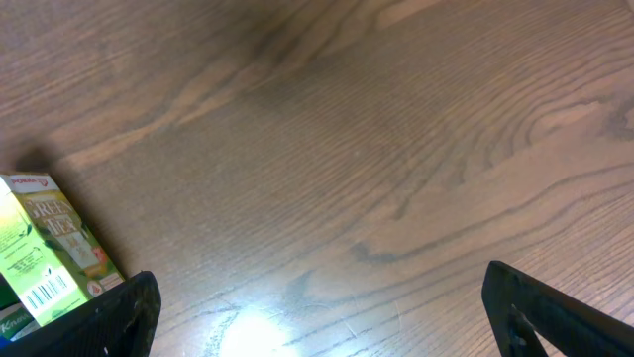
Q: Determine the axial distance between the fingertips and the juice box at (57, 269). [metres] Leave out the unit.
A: 0.113
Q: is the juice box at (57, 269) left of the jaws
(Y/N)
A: Y
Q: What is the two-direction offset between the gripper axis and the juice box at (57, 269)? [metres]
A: left by 0.190, then down by 0.089
